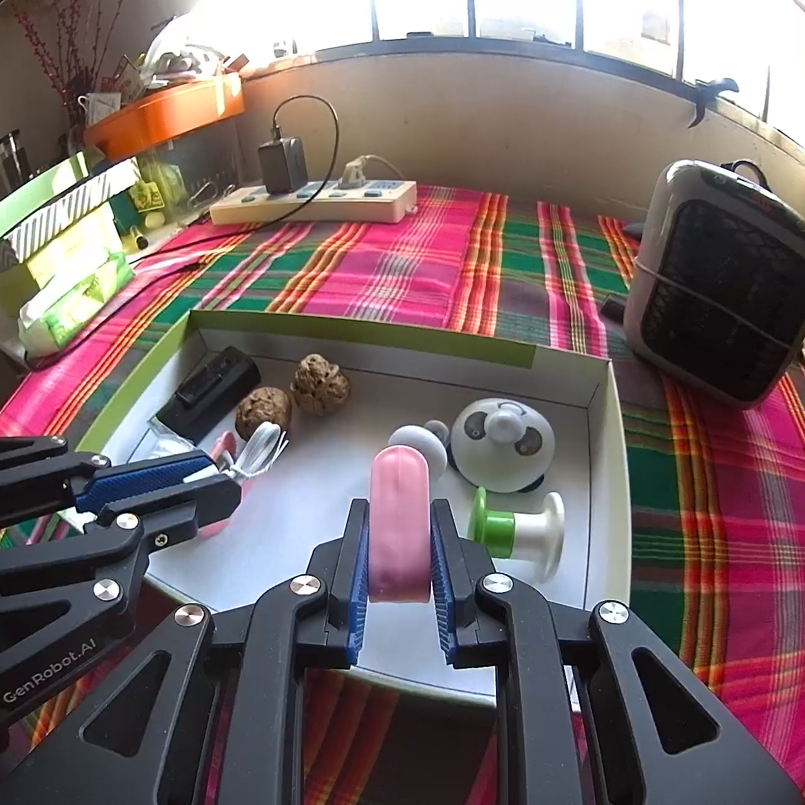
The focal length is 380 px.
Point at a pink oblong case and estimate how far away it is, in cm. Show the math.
Pixel: (398, 526)
Opposite edges: (369, 524), (430, 524)
Size in pixels = 430 - 369 = 61 px
Physical size ≈ 1.7 cm
Distance from the camera = focal length × physical size / size in pixels = 380 × 1.7 / 61 = 10.6 cm
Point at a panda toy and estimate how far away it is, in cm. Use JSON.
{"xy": [503, 442], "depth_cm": 15.1}
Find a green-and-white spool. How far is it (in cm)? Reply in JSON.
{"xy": [515, 535], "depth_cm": 11.9}
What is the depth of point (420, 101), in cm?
38.9
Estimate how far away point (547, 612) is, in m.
0.068
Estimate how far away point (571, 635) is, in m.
0.064
